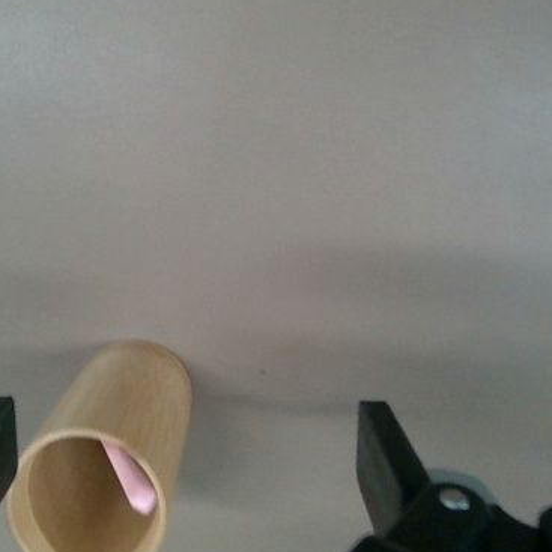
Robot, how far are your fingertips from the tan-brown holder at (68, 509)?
0.20 m.

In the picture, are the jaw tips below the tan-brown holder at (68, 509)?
No.

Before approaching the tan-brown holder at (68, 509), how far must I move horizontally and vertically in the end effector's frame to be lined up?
Left by 0.08 m, down by 0.13 m.

